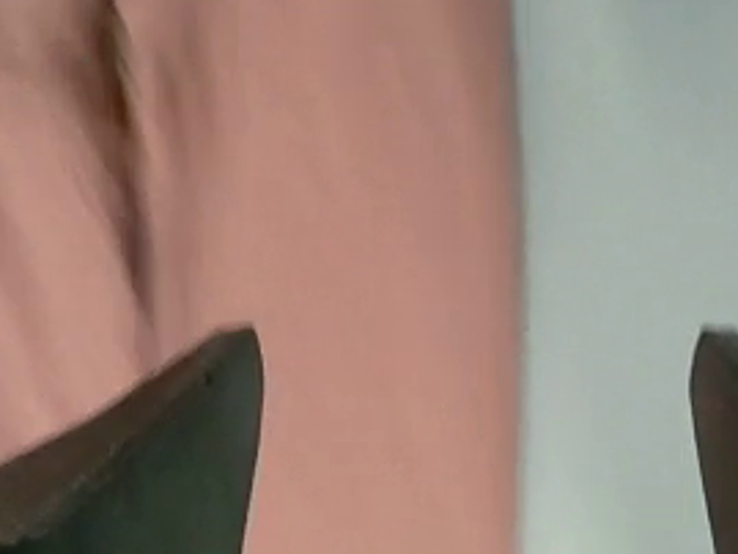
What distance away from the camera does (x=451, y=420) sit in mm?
309

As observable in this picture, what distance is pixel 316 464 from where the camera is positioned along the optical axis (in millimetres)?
338

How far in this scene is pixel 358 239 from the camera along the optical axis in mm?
310

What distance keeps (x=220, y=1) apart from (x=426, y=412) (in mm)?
134

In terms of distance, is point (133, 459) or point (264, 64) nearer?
point (133, 459)

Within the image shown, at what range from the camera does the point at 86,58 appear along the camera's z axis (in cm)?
34.2

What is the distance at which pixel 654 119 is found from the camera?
268 millimetres

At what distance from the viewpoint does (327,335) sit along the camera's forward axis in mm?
323

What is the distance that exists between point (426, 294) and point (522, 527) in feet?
0.252

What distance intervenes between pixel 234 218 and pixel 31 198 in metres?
0.085

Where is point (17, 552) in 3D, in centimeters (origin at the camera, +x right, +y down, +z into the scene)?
(-2.5, 2.0, 7.7)

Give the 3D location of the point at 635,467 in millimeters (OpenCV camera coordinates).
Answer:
(75, 54, 289)

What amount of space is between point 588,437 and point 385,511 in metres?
0.072

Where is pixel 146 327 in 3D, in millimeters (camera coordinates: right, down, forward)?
(-73, 17, 355)

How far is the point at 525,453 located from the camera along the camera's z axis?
30.6cm

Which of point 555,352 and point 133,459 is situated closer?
point 133,459

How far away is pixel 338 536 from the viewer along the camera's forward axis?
340mm

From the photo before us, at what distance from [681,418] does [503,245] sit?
68 millimetres

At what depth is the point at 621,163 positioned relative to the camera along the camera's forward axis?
0.275 m
